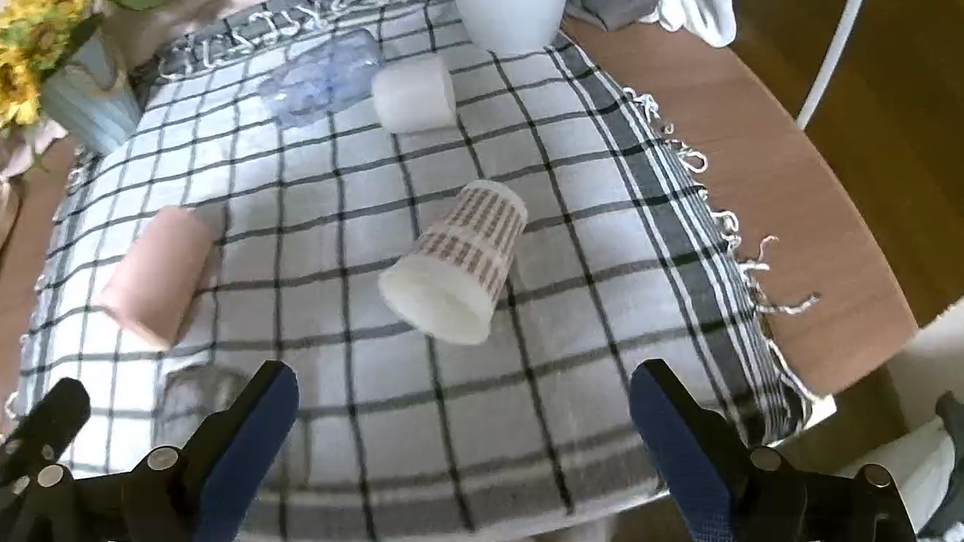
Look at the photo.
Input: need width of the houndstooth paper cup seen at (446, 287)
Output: It measures about 5.8 cm.
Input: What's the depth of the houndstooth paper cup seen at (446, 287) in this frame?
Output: Roughly 24.5 cm from the viewpoint.
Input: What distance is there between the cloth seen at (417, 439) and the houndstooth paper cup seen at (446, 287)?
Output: It's about 10.1 cm.
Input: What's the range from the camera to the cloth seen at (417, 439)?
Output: It's about 26.0 cm away.
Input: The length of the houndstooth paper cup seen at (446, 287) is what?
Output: Around 10.6 cm long.
